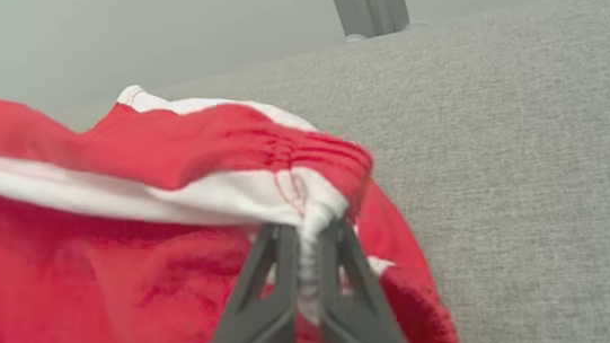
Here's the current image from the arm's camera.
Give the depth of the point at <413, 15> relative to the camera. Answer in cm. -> Approx. 62.6 cm
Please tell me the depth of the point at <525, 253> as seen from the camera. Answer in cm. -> Approx. 17.3 cm
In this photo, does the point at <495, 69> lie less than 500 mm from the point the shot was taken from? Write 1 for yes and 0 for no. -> 1
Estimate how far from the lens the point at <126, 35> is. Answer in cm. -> Approx. 71.9 cm
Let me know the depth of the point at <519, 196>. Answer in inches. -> Approx. 7.5 in
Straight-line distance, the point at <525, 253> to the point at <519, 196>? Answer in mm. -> Approx. 26 mm
